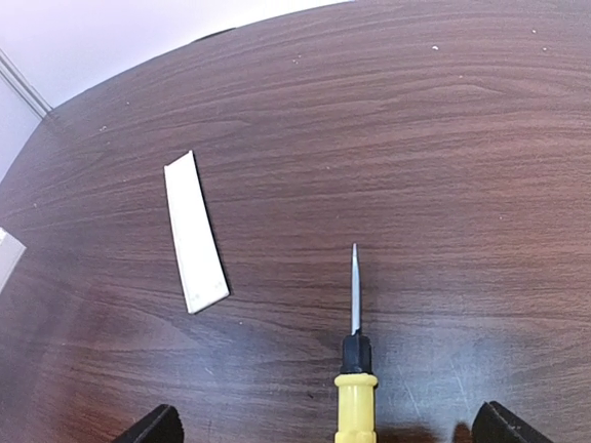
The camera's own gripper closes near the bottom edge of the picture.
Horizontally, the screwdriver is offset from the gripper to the right.
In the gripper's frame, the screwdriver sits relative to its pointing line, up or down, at 39 millimetres down.
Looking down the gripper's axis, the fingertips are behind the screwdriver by 22 millimetres.
